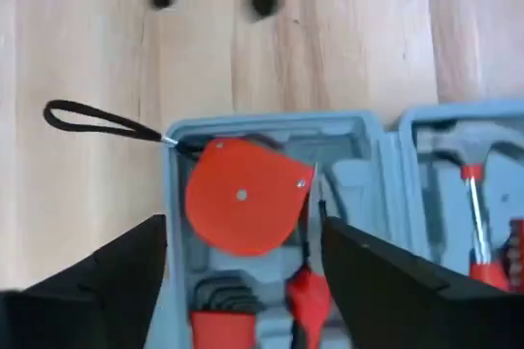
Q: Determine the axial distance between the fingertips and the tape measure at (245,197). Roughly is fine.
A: 5cm
